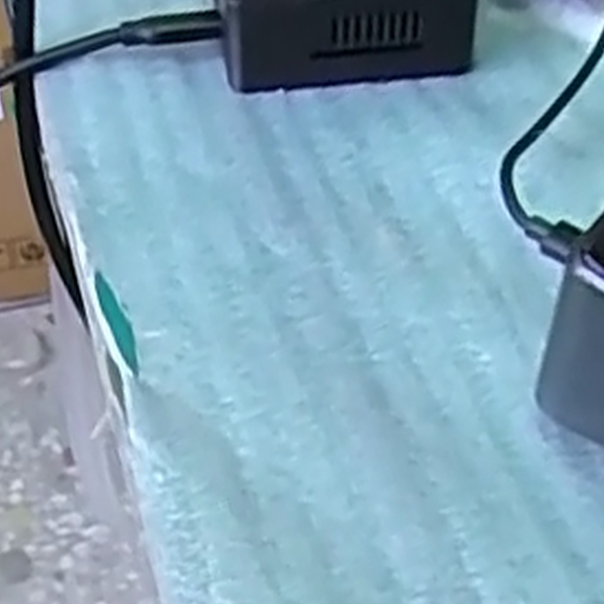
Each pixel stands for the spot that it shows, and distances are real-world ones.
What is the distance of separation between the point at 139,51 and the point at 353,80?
68 millimetres

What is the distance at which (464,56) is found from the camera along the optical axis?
397 millimetres

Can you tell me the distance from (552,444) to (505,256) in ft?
0.211

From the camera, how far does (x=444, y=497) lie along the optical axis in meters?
0.283

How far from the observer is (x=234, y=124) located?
15.17 inches

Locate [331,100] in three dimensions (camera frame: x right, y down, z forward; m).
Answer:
(0.009, -0.062, 0.390)

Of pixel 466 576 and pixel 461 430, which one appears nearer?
pixel 466 576

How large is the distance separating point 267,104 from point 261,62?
0.043ft

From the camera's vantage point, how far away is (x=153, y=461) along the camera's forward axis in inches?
11.35

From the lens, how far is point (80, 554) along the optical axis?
1177 millimetres

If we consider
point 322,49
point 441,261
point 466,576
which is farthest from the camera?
point 322,49

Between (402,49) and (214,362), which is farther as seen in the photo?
(402,49)

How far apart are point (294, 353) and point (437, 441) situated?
0.143 ft

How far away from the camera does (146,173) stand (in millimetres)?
365

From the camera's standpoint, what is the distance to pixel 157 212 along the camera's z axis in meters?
0.354

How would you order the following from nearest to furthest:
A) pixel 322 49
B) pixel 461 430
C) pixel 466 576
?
pixel 466 576
pixel 461 430
pixel 322 49

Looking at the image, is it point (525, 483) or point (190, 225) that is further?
point (190, 225)

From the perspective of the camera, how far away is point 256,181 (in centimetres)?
36.2

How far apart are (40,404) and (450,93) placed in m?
0.979

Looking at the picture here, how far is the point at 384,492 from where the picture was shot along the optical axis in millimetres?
283

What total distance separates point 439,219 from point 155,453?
11.0 centimetres

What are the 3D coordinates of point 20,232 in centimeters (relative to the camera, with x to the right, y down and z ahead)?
(-29.6, -7.3, 133.5)

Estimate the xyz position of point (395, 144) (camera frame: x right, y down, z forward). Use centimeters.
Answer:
(2.7, -4.6, 37.0)
